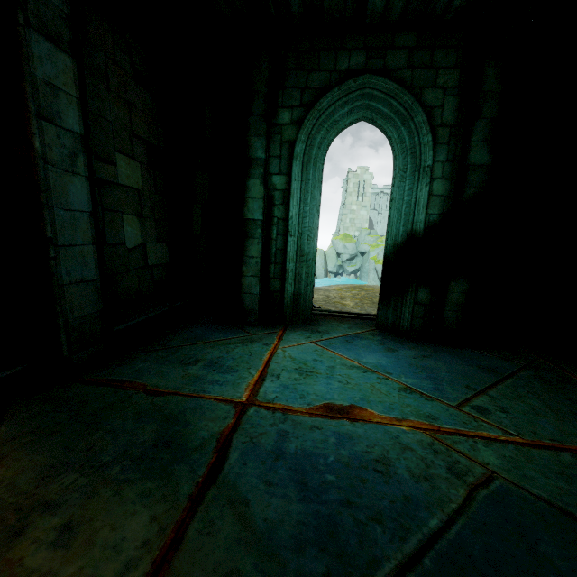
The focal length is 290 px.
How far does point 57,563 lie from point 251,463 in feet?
3.68

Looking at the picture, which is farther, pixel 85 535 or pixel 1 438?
pixel 1 438

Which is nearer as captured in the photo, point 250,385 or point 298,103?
point 250,385

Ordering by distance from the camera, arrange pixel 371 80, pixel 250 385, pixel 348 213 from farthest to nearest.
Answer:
pixel 348 213, pixel 371 80, pixel 250 385

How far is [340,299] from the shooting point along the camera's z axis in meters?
13.4

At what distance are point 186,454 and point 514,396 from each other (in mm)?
3614

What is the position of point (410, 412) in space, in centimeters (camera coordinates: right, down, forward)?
(123, 125, 291)

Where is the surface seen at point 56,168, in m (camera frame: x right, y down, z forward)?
(-2.48, -1.28, 3.08)

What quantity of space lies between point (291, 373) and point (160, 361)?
169 cm

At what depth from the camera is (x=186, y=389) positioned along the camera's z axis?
309 cm

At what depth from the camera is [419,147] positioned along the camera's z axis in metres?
4.80

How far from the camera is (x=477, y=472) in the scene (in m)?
2.17

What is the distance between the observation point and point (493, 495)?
6.49ft

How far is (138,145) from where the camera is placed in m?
5.15

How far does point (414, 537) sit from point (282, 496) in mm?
793

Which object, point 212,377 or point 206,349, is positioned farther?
point 206,349

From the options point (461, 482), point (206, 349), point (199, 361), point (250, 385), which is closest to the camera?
point (461, 482)

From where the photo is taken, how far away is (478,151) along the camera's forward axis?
4609 millimetres

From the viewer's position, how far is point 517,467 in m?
2.25

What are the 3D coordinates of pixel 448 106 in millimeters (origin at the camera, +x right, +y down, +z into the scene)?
(2578, -2927, 4648)

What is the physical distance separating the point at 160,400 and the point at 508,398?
380cm

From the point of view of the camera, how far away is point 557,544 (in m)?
1.67

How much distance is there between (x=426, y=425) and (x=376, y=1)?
18.3 feet
